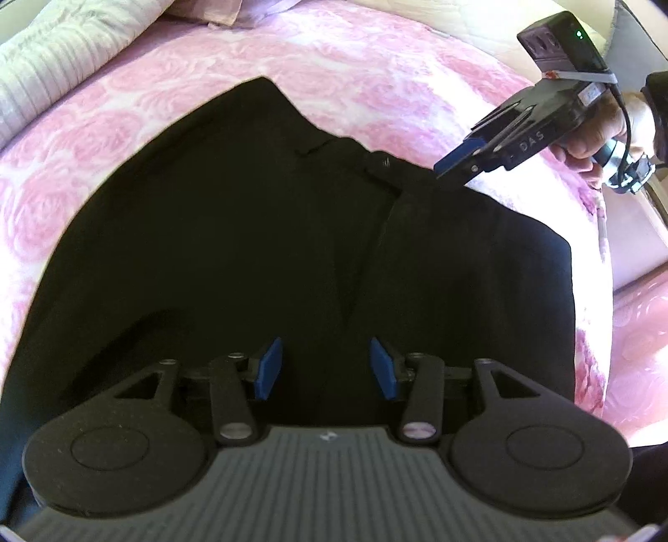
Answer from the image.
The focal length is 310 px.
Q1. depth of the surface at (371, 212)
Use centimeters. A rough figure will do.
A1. 23 centimeters

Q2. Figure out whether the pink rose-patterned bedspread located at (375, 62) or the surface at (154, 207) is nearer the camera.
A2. the surface at (154, 207)

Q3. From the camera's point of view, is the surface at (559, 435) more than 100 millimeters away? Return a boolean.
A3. false

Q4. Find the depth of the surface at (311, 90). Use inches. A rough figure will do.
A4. 13 inches

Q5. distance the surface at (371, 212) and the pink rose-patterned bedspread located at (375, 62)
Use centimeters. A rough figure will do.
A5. 33 centimeters

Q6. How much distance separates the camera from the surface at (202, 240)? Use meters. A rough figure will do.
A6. 0.19 meters

